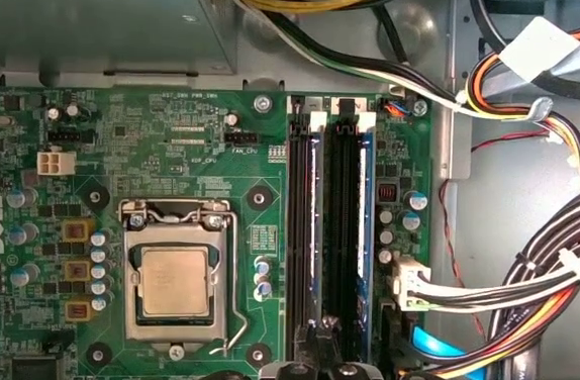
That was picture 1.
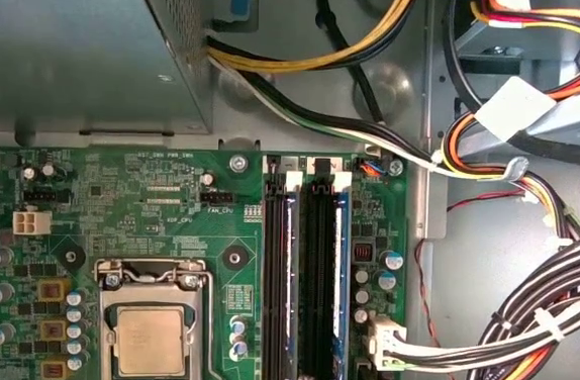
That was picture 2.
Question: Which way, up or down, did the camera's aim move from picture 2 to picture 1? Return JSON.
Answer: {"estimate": "down"}

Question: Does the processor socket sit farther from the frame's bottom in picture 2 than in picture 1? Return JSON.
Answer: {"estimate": "no"}

